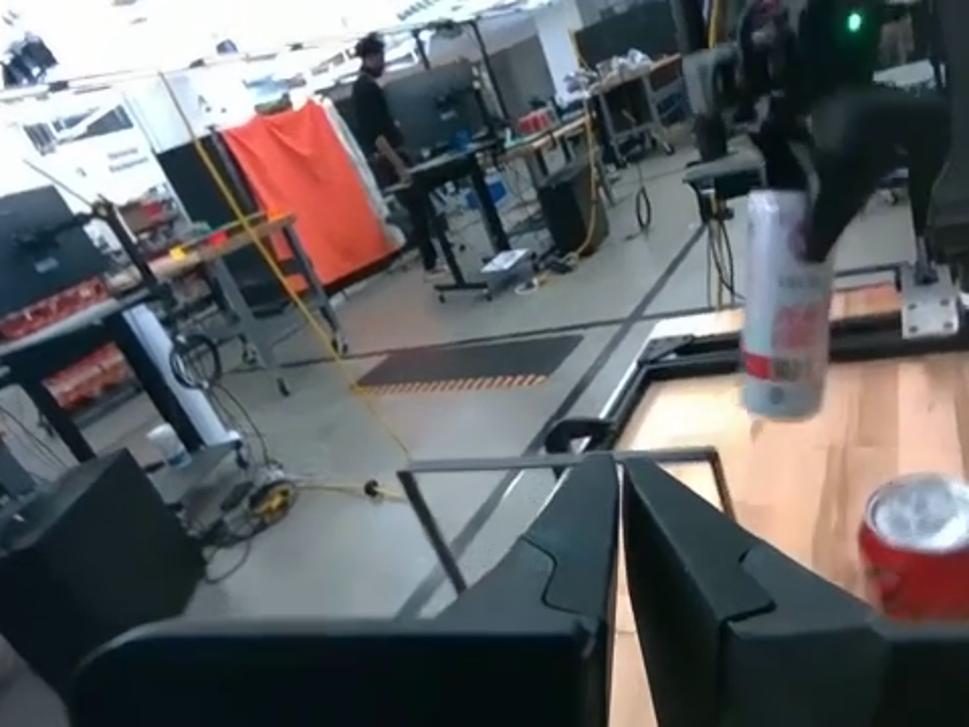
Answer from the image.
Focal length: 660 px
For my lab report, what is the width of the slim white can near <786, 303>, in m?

Around 0.054m, I'd say.

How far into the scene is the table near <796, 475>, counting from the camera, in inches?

About 21.9in.

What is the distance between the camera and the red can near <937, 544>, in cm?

Its depth is about 29.2cm.

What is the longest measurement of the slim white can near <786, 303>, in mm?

Roughly 152mm.

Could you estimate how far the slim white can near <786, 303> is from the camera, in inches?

About 16.9in.

